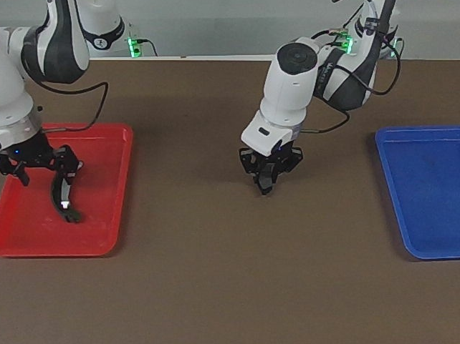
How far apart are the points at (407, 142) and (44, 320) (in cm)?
88.5
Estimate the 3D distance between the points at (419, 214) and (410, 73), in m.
0.44
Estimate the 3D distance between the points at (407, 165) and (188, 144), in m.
0.53
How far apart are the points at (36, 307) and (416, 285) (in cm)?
74.6
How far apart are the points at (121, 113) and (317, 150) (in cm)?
50.2
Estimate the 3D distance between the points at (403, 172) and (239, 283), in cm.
46.5
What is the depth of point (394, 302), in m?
0.86
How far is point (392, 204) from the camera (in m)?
0.98
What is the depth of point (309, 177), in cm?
102.2
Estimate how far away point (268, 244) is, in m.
0.93
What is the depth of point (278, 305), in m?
0.86
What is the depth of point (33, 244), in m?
0.91
